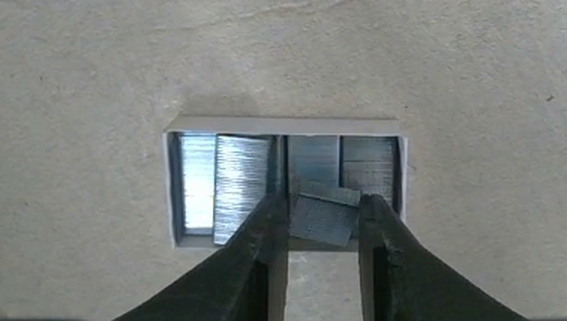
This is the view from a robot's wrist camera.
How much larger is the depth of the point at (419, 120) than that of the point at (260, 284)?
[A] 5.3 centimeters
[B] 10.8 centimeters
[C] 2.6 centimeters
=> [A] 5.3 centimeters
At what distance from the camera does the point at (15, 266) appear?
[A] 18.1 centimeters
[B] 12.6 centimeters
[C] 8.8 centimeters
[D] 6.1 centimeters
=> [A] 18.1 centimeters
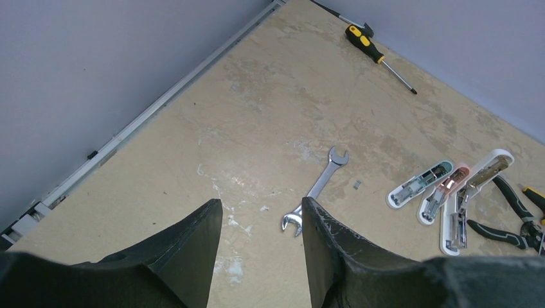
At what distance from the camera does the point at (229, 213) appear?
[A] 38.4 centimeters
[B] 17.5 centimeters
[C] 84.1 centimeters
[D] 184.0 centimeters
=> [A] 38.4 centimeters
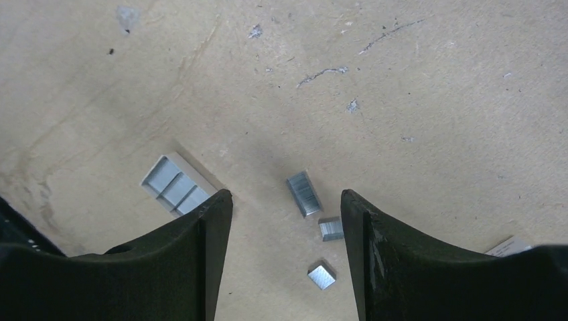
At what distance from the camera does the point at (457, 43) appear?
[A] 9.2 centimeters
[B] 15.2 centimeters
[C] 5.6 centimeters
[D] 25.2 centimeters
=> [B] 15.2 centimeters
